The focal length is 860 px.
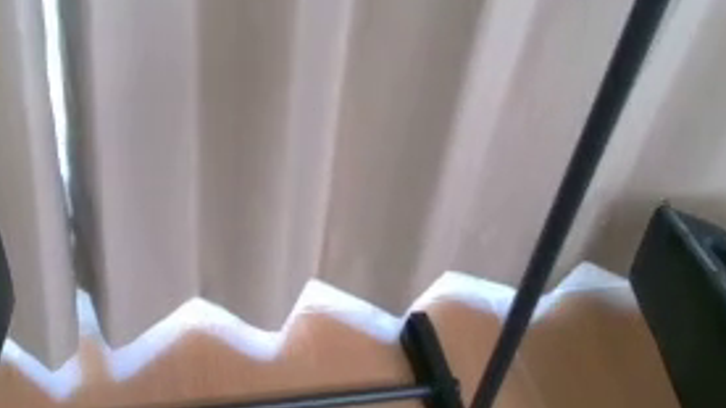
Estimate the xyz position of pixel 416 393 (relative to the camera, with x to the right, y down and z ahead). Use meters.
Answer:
(0.066, 0.238, 1.078)

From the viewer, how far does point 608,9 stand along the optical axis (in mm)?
950

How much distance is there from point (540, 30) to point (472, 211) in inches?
10.63

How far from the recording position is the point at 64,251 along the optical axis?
2.944 ft

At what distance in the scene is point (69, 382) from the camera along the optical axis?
1022 mm

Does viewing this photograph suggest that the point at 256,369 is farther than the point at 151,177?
Yes

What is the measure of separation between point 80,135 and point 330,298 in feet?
1.544

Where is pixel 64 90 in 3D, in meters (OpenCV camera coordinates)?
(-0.280, -0.106, 0.794)

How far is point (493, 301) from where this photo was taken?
1.234 m

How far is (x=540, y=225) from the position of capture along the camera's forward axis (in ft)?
3.733

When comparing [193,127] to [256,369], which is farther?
[256,369]

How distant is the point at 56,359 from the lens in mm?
979

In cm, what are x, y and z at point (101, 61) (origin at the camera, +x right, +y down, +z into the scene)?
(-23.3, -12.6, 75.6)

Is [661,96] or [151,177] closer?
[151,177]

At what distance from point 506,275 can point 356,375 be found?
0.257 metres

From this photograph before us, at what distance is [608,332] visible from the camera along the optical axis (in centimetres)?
123.6

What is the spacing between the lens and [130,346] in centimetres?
108.0

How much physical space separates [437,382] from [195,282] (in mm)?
329

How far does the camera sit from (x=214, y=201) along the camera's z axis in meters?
0.979

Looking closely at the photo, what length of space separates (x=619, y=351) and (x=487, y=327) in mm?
182

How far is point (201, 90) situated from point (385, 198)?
0.891 ft
